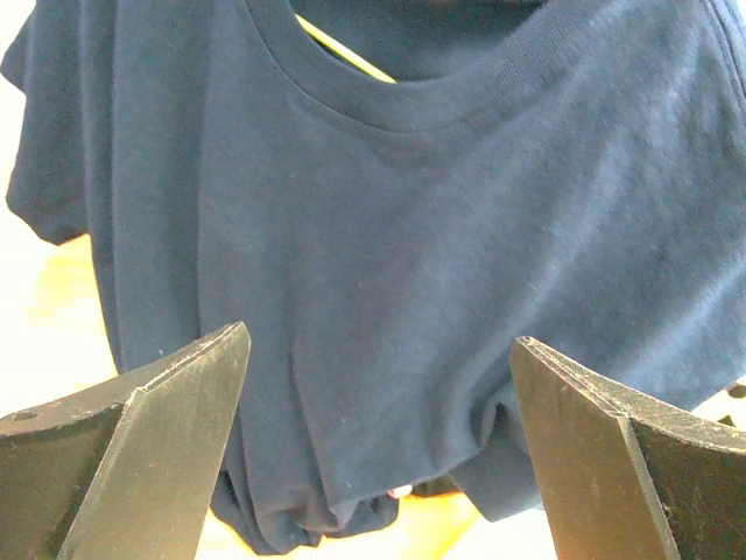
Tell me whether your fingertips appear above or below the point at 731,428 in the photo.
above
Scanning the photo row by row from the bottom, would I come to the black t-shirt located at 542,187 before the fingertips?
no
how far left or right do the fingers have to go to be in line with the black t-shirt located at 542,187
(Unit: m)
right: 0.063 meters
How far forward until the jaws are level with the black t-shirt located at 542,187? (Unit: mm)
63 millimeters
